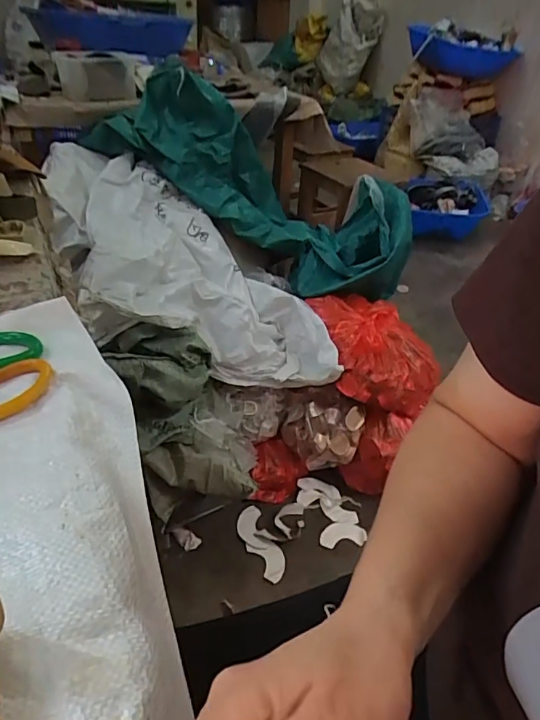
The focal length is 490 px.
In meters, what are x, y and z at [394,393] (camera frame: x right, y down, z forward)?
(0.287, 0.076, 1.139)

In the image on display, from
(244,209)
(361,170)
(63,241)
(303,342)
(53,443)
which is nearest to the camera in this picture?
(53,443)

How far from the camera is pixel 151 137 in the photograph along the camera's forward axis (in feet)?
3.932

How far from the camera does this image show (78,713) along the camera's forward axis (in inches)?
8.09

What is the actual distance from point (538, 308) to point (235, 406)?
0.900m

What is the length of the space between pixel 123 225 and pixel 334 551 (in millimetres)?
810

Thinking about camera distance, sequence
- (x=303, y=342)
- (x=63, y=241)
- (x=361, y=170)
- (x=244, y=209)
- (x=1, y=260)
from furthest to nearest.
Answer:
1. (x=361, y=170)
2. (x=244, y=209)
3. (x=303, y=342)
4. (x=63, y=241)
5. (x=1, y=260)

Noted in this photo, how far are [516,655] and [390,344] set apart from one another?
38.15 inches

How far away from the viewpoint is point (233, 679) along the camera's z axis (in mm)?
173

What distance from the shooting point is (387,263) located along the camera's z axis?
4.220ft

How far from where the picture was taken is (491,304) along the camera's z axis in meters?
0.288

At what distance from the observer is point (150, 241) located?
1014 mm

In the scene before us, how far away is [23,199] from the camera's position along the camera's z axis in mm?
630

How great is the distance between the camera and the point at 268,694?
16.6 cm

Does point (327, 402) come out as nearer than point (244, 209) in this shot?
Yes

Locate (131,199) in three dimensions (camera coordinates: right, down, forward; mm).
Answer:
(-299, -347, 1069)

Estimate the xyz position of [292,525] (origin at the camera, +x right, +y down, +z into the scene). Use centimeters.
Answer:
(5.0, 37.3, 111.0)

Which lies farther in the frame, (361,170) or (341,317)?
(361,170)

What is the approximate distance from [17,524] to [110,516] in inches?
2.05

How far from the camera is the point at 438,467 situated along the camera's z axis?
27.6 centimetres

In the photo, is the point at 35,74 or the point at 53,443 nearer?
the point at 53,443

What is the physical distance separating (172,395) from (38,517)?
1.936 feet

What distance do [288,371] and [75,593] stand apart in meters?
0.848
